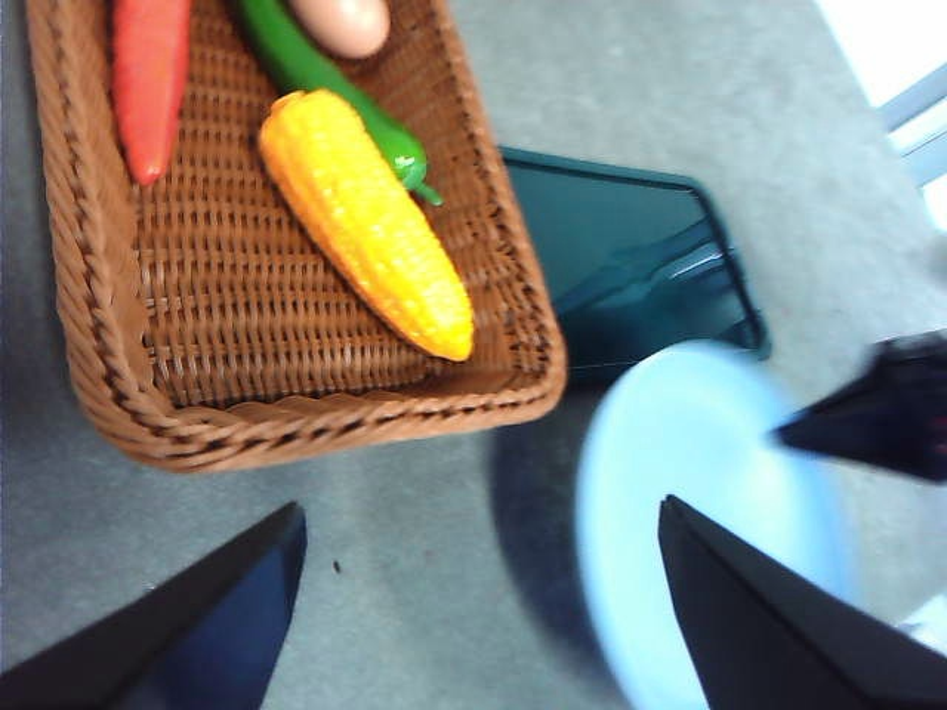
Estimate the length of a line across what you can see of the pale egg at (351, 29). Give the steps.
Physical size ≈ 4.5 cm
Endpoints: (307, 29), (389, 29)
Size in pixels = 389 - 307 = 82 px
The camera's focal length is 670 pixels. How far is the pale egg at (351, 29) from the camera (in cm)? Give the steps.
Depth = focal length * physical size / size in pixels = 670 * 4.5 / 82 = 36.8 cm
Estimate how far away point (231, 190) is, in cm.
31.2
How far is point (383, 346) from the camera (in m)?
0.326
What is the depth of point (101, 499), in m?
0.246
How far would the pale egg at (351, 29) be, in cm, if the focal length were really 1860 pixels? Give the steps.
Depth = focal length * physical size / size in pixels = 1860 * 4.5 / 82 = 102.1 cm
